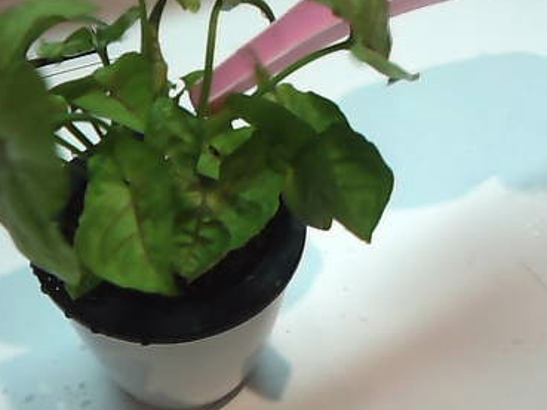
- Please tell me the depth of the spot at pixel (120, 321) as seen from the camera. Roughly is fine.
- 29 cm, roughly.
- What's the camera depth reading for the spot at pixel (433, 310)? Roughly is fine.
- I'd say 45 cm.
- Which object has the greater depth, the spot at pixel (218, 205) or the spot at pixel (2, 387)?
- The spot at pixel (2, 387) sits farther back.
